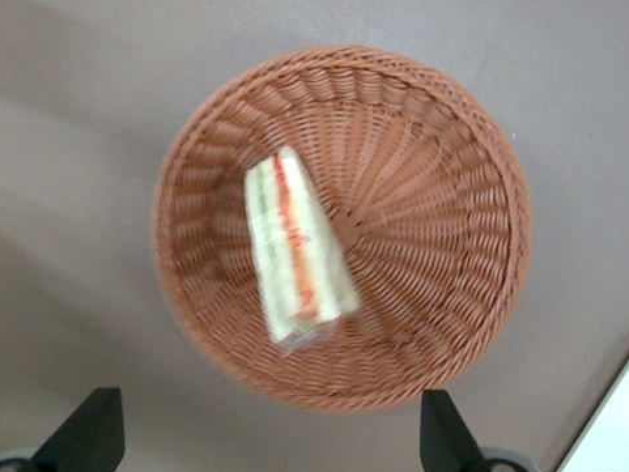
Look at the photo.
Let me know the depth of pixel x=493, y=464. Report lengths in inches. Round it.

It's about 4 in away.

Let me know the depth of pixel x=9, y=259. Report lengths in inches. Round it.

It's about 19 in away.

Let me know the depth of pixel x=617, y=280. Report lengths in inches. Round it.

It's about 17 in away.

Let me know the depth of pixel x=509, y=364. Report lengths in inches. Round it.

It's about 18 in away.

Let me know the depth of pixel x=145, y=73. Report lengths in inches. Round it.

It's about 17 in away.

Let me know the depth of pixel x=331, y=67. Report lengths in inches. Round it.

It's about 14 in away.

